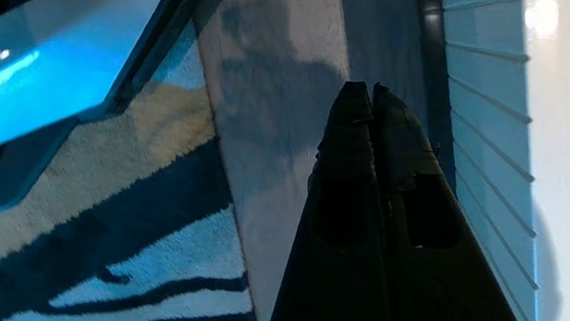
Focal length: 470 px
**What depth does the camera see pixel (x=231, y=178) at?**
It's roughly 0.606 metres from the lens.

**Estimate how far from the lens pixel (x=292, y=40) is.**
That's 0.548 metres.

**Could you estimate how far pixel (x=104, y=104) is from the camera?**
Maybe 0.359 metres.

